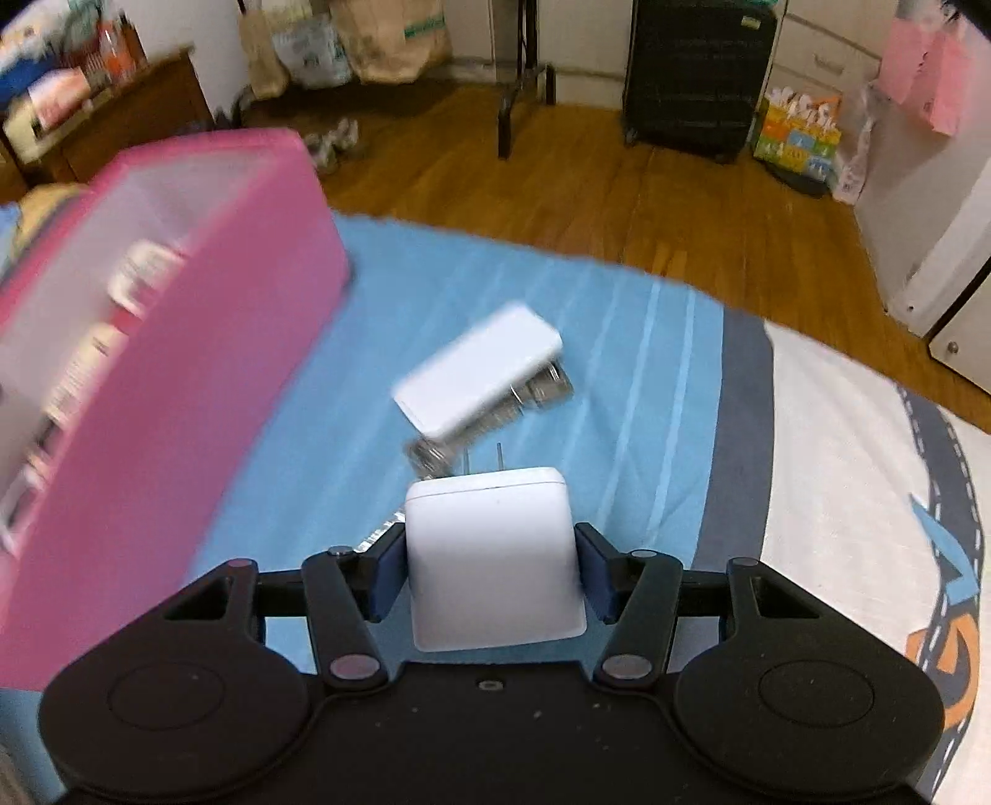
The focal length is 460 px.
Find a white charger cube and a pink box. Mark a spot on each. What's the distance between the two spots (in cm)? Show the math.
White charger cube: pixel (490, 540), depth: about 12.5 cm
Pink box: pixel (156, 445), depth: about 15.9 cm
Gap in the image plane: about 14.4 cm
Depth gap = 15.9 - 12.5 = 3.4 cm
Distance = sqrt(gap in the image plane^2 + depth gap^2) = sqrt(14.4^2 + 3.4^2) = 14.8 cm
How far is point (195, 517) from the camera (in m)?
0.196
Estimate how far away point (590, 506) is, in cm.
20.2
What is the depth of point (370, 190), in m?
0.996
